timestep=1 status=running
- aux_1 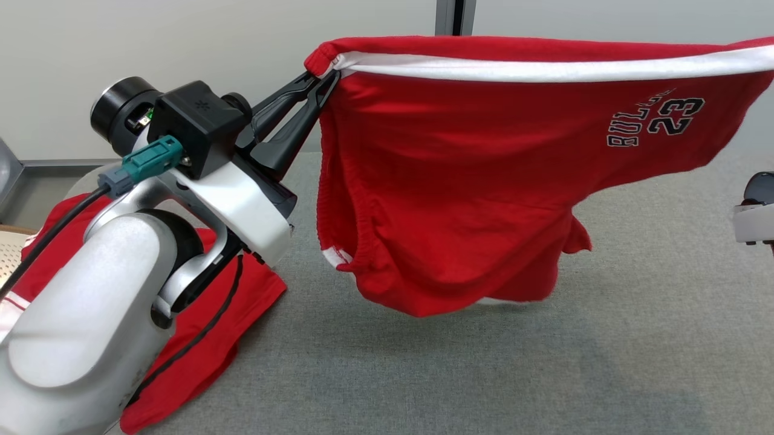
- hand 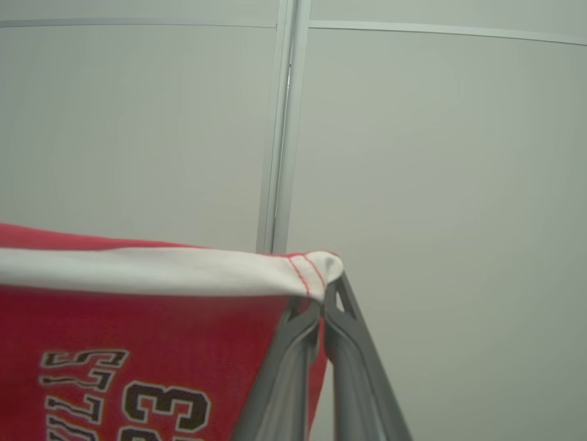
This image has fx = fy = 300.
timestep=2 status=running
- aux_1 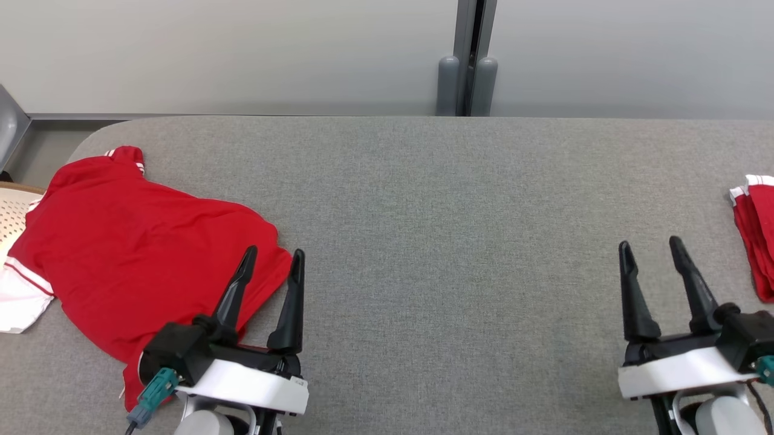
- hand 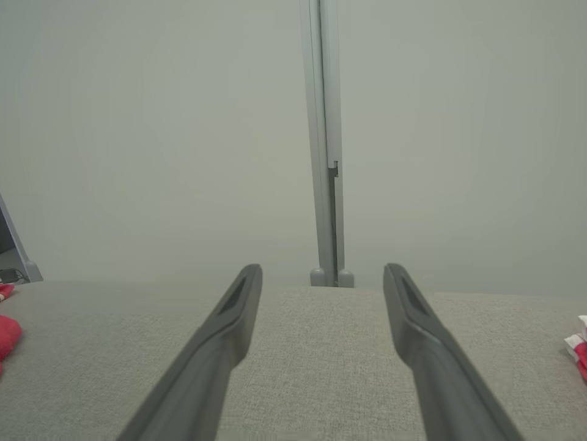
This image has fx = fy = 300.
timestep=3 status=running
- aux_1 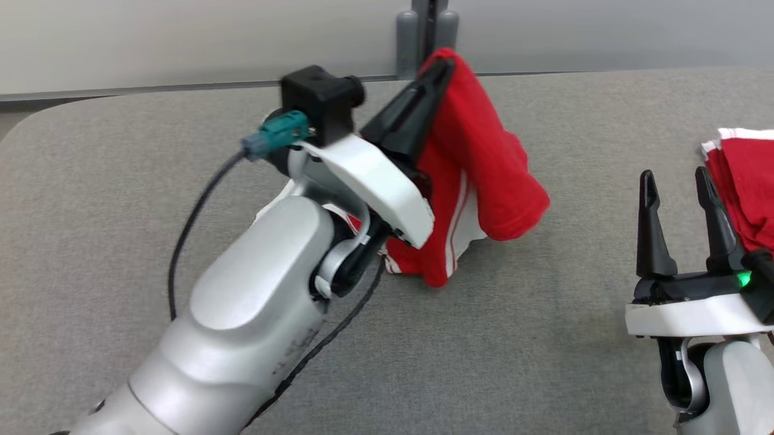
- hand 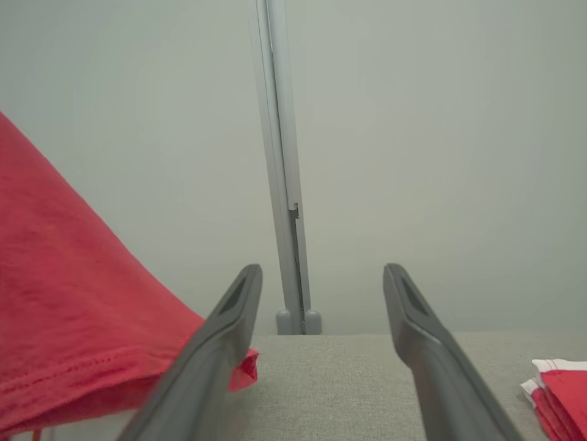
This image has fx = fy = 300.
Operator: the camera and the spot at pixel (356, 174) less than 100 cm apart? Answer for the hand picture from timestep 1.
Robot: Yes.
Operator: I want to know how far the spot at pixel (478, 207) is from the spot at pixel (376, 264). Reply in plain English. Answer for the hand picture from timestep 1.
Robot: roughly 25 cm
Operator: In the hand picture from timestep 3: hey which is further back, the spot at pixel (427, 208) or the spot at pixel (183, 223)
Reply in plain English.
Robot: the spot at pixel (183, 223)
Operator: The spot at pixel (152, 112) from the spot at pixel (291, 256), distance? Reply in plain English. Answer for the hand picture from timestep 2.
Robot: approx 46 cm
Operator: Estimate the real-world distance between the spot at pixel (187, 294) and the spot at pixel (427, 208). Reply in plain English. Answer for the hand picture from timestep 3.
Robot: Around 60 cm, point to point.
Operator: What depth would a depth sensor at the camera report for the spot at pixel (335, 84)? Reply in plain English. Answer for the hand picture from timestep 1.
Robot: About 67 cm from the camera.
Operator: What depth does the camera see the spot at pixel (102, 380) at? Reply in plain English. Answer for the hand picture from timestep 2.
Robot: About 27 cm from the camera.
